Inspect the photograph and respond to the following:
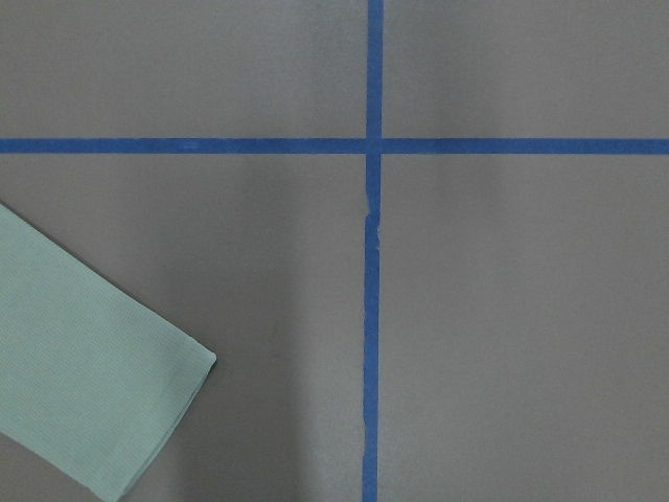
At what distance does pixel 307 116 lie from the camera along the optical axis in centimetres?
31.5

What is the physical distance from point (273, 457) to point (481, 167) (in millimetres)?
236

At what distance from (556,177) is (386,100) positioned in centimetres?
12.0

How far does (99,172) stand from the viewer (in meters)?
0.32

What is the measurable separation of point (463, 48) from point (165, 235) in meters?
0.23

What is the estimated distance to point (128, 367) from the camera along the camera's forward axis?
1.062 ft

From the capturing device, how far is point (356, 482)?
1.059ft

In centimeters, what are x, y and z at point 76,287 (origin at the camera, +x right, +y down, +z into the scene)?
(-17.3, 2.5, 32.2)

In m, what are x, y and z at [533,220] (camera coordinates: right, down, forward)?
(0.128, -0.019, 0.312)

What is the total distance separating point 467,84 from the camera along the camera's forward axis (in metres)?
0.31

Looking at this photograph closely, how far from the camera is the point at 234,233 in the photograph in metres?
0.32

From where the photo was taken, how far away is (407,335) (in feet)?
1.04

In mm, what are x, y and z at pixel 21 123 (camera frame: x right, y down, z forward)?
(-209, -84, 321)

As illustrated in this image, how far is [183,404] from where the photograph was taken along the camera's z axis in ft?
1.06

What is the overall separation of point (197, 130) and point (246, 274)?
10.0cm

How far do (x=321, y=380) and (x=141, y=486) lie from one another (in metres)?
0.14

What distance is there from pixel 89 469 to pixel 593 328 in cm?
34.9

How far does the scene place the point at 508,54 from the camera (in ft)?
1.01
